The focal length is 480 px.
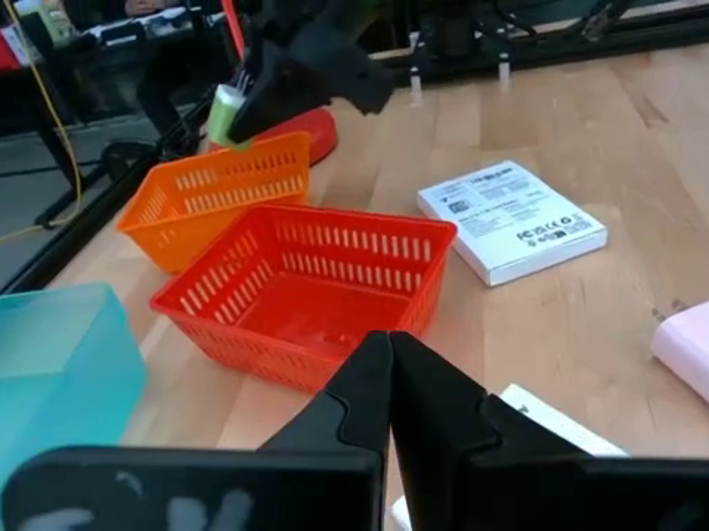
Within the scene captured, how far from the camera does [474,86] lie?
1.949ft

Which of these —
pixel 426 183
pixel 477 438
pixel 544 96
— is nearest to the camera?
pixel 477 438

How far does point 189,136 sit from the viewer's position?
2.010ft

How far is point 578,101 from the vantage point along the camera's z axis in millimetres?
506

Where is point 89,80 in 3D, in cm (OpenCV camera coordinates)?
(-196.0, -137.0, 342.6)

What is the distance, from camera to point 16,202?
2944 millimetres

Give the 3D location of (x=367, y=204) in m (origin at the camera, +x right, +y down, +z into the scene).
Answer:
(0.010, -0.054, 0.426)

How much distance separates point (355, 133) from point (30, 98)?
2.586m

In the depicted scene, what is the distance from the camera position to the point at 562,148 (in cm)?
43.7

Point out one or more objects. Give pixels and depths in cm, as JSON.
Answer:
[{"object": "red basket", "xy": [313, 280], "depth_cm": 34.9}]

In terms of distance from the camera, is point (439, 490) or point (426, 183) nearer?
point (439, 490)

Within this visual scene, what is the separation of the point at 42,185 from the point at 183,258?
3402 mm

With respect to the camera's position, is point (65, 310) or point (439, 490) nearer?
point (439, 490)

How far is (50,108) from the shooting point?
2.327 metres

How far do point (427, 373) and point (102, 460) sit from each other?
57 mm

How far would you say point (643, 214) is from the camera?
0.343 m

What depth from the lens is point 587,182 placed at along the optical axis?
1.270 ft

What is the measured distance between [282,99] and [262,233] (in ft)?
0.312
